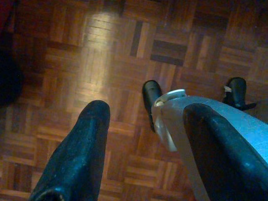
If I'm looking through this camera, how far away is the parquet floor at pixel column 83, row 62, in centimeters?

62.7 cm

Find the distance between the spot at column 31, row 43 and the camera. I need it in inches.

24.3 in

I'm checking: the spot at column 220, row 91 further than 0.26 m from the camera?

yes

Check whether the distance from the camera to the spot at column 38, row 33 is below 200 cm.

yes

